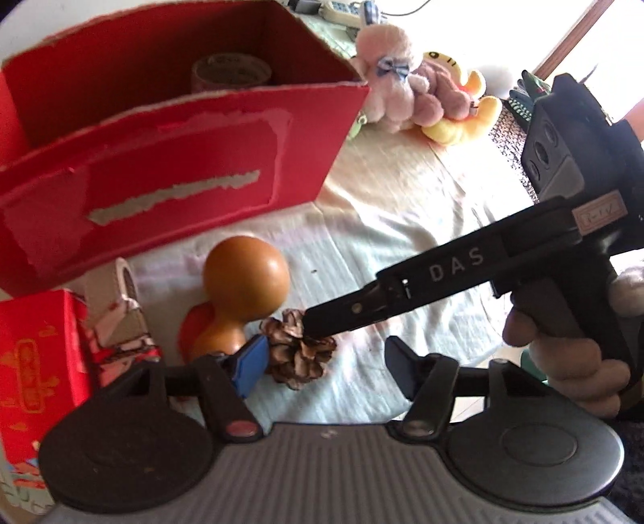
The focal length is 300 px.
How far back from the lens is the spot at 454,154? A rough figure will do. Spell it out.

forty centimetres

Between the spot at 325,332 and the spot at 308,228, which is further from where the shot was taken?

the spot at 308,228

Depth check: is the spot at 102,203 in front of the spot at 453,346 from the camera's point of view?

yes

At what distance from the camera does the spot at 540,55 appear? A rough figure will do. Spell it out.

eighty-five centimetres

Is the spot at 416,64 nearer than 20 centimetres to the camera or not?

no

How far is the spot at 325,332 away from the spot at 102,203? A rough figure will do. Spell it out.

fifteen centimetres

